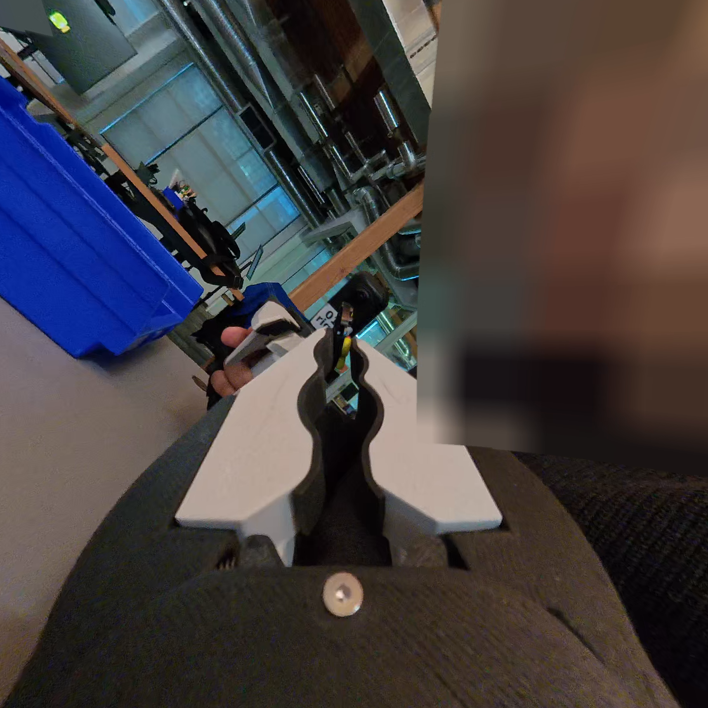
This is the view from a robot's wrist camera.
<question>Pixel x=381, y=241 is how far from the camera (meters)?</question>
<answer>approximately 2.997 meters</answer>
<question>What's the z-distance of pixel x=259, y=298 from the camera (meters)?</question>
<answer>approximately 2.543 meters</answer>
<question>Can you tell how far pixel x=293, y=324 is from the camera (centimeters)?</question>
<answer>approximately 25.8 centimeters</answer>
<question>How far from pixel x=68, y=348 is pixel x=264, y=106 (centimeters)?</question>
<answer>approximately 564.3 centimeters</answer>
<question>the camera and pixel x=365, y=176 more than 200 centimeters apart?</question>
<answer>yes</answer>
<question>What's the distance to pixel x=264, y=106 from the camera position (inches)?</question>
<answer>approximately 184.7 inches</answer>
